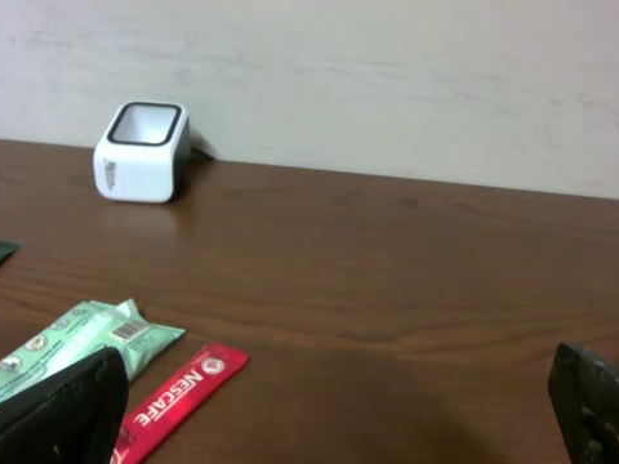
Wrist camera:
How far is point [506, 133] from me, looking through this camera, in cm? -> 54.3 centimeters.
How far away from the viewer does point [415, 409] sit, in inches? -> It's about 11.0 inches away.
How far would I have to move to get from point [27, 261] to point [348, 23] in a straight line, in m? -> About 0.427 meters apart.
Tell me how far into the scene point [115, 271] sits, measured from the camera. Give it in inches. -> Somewhere near 15.3 inches.
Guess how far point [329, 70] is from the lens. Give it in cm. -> I'd say 53.0 centimeters.
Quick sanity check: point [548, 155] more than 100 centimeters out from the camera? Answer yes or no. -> No.
